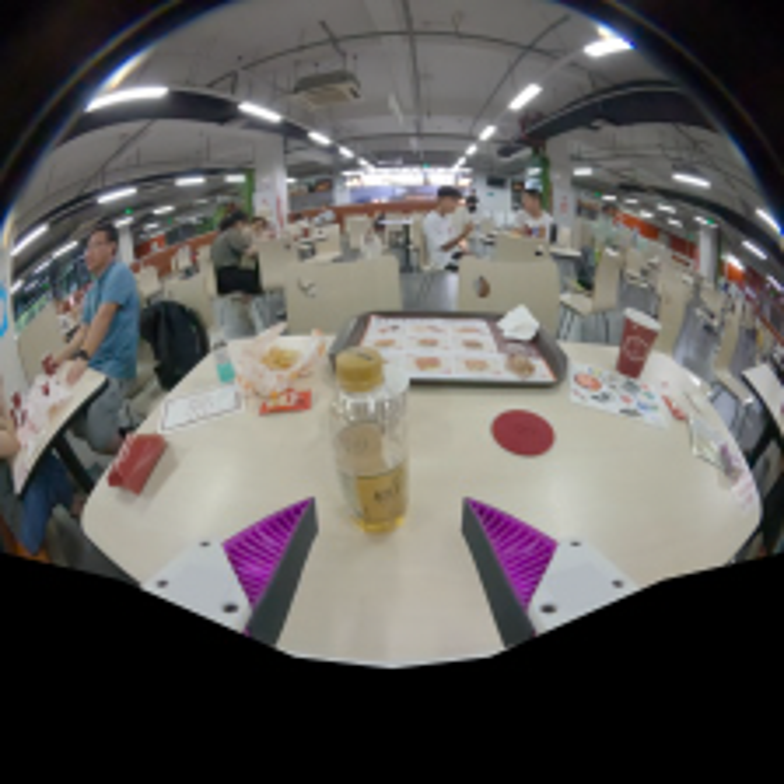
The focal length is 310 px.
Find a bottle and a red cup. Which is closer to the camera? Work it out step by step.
Bottle: at (369, 411), depth ≈ 19.4 cm
Red cup: at (642, 330), depth ≈ 42.0 cm
Depths: 19.4 < 42.0
Closer: bottle
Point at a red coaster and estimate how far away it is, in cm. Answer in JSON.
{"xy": [516, 432], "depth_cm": 38.3}
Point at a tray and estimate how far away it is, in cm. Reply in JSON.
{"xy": [351, 334], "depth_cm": 60.6}
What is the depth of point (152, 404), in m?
1.043
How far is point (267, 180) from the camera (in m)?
4.936
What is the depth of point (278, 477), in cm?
33.4
